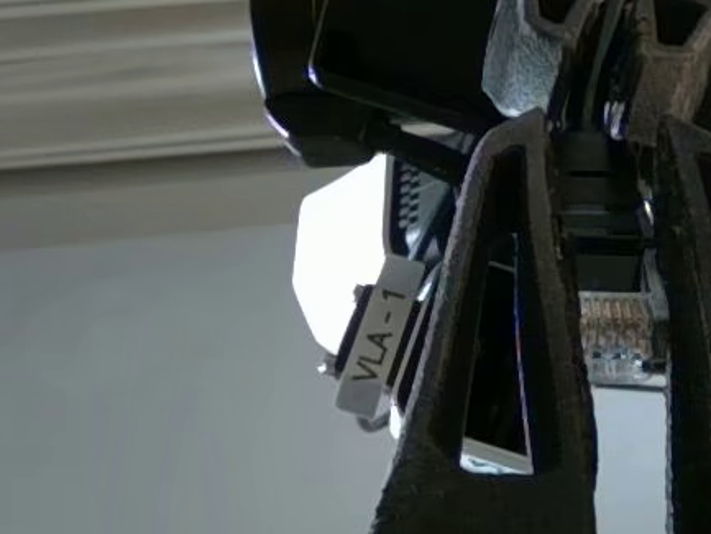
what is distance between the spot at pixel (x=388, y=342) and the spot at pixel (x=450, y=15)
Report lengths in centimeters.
Approximately 9.0 centimeters.
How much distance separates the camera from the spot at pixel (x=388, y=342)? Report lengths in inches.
10.3 inches from the camera.
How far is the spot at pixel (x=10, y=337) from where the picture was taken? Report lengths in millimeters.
I'd estimate 2492 millimeters.
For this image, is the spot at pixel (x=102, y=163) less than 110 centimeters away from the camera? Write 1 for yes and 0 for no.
0
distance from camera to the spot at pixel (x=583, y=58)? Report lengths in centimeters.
It's about 14.9 centimeters away.
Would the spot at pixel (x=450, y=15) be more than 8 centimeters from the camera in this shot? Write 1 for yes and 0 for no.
1
